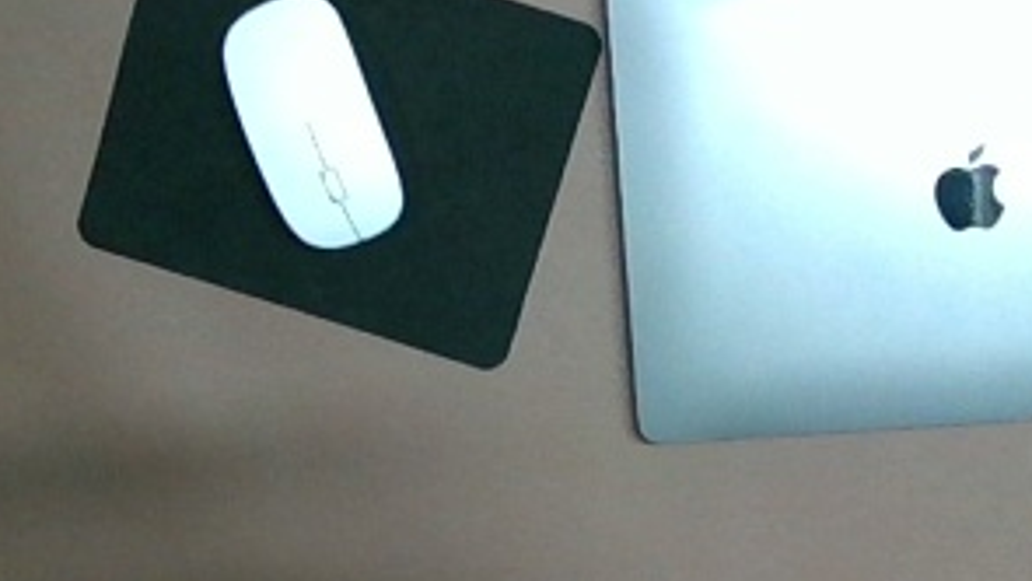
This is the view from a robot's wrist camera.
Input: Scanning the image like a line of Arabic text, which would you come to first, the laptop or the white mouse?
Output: the laptop
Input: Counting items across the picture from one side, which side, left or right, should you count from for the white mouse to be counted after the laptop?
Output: right
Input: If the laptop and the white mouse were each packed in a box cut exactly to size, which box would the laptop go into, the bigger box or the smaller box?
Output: the bigger box
